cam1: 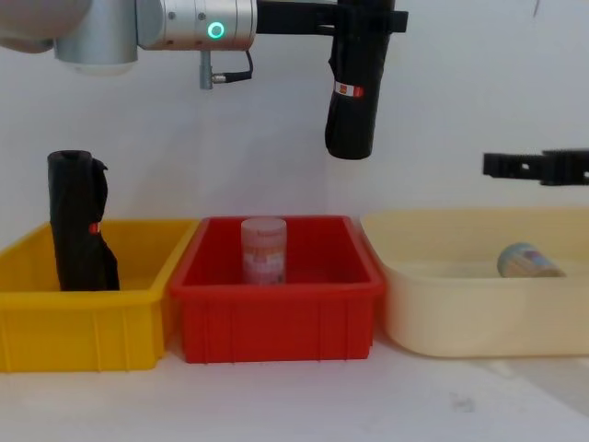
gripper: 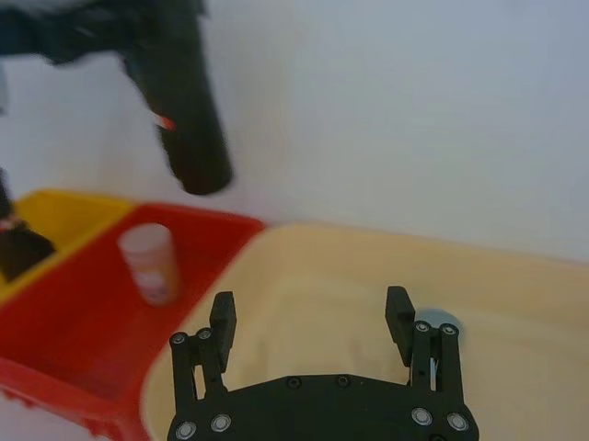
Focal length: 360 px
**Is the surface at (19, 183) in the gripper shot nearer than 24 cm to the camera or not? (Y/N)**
N

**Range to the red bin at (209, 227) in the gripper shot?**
44.1 cm

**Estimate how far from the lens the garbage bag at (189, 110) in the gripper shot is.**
24.0 cm

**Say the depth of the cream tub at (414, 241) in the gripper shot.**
36.1 cm

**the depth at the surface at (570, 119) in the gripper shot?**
27.1 cm

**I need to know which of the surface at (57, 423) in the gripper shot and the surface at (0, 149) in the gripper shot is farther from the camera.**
the surface at (0, 149) in the gripper shot

